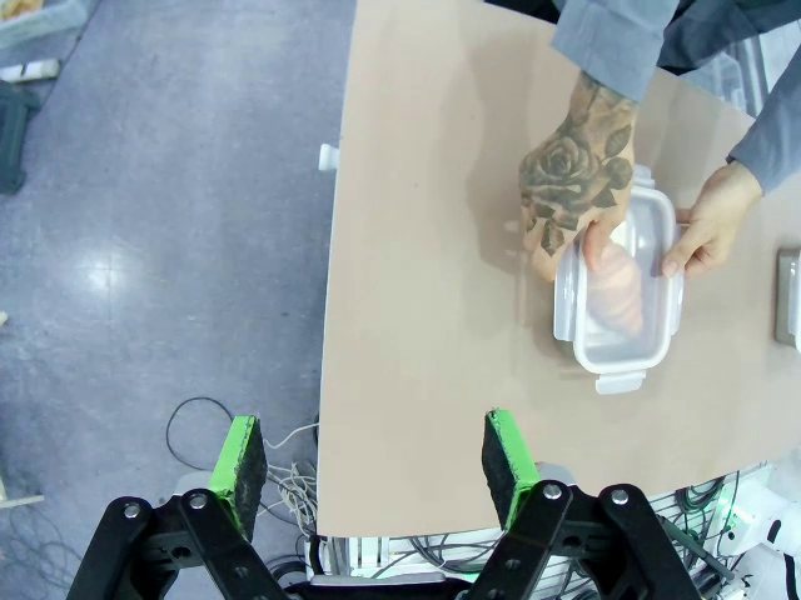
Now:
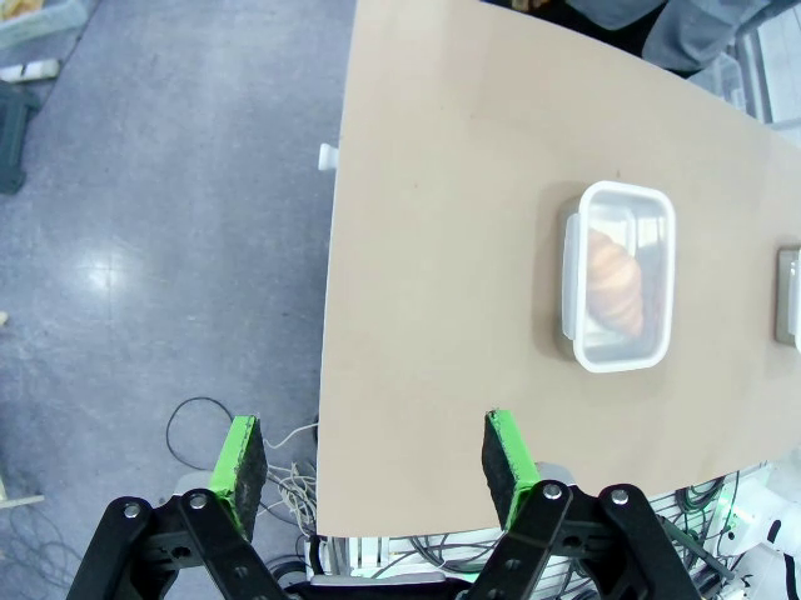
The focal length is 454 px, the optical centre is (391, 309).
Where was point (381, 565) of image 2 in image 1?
[381, 565]
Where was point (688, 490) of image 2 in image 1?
[688, 490]
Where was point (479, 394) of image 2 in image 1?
[478, 395]
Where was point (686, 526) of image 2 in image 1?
[686, 526]
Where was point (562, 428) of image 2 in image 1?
[562, 428]
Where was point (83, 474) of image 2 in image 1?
[83, 474]
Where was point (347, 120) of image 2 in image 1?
[347, 121]
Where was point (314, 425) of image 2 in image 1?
[315, 425]
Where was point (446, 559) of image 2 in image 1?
[446, 559]
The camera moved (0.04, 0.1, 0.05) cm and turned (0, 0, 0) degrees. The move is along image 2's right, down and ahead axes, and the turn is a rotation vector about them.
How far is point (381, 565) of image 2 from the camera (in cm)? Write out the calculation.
In image 1: (381, 565)
Lens distortion: too large to triangulate
Depth by eye ≈ 60.3 cm
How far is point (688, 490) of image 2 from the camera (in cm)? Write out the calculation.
In image 1: (688, 490)
Lens distortion: too large to triangulate
Depth by eye ≈ 73.6 cm
